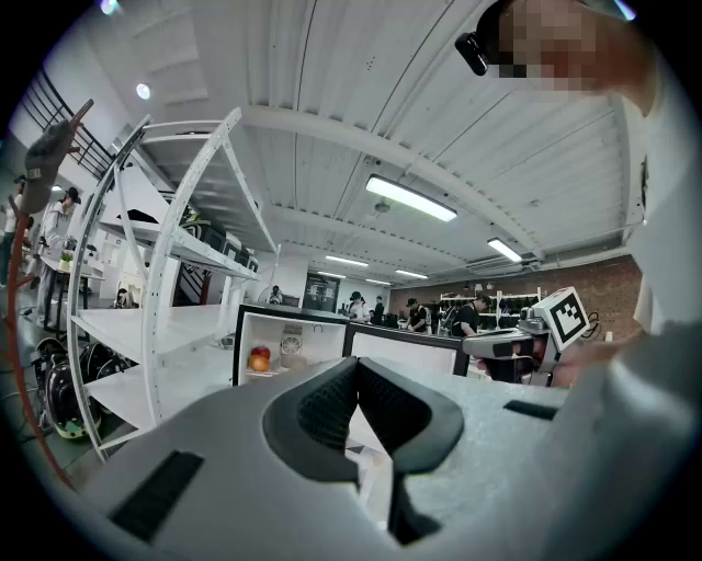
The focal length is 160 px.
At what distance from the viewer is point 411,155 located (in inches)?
54.84

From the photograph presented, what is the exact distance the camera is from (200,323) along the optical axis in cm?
79.9

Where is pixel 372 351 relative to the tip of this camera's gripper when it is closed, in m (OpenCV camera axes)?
(0.059, 0.196, 0.421)

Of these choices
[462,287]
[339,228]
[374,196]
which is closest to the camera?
[374,196]

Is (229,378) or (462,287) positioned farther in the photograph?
(462,287)

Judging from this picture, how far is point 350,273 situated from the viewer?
15.818 ft

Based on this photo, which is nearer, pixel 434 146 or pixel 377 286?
pixel 434 146

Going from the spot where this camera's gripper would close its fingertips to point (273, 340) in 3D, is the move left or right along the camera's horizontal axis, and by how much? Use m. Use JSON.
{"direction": "left", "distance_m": 0.379}

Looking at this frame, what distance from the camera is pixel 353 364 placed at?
0.102 meters

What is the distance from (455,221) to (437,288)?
225.1 centimetres

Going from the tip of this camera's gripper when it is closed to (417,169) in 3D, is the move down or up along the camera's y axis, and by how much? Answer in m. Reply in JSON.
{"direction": "up", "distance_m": 1.147}

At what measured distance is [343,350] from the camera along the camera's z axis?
59.5cm

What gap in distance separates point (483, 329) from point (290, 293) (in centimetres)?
555.5

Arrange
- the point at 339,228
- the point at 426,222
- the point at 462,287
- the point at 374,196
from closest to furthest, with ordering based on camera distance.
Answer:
1. the point at 374,196
2. the point at 426,222
3. the point at 339,228
4. the point at 462,287

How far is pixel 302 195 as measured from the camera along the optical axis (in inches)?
98.46

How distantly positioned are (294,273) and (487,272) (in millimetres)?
5547

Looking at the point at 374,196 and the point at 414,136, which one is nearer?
the point at 414,136

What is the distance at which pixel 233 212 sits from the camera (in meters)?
1.052

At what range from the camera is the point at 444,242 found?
329.1 centimetres

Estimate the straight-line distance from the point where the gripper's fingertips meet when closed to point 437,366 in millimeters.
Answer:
441

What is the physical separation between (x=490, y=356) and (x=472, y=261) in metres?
4.796

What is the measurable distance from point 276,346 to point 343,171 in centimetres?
205.6

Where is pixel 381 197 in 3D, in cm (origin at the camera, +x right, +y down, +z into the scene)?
(42.4, -119.4, 230.1)

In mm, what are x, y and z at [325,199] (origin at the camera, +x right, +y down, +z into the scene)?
(-450, -1286, 2557)

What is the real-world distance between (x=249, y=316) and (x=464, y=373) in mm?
723

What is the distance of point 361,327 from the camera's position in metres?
0.572

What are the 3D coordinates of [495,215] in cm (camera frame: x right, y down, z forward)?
(197.6, -87.0, 179.6)
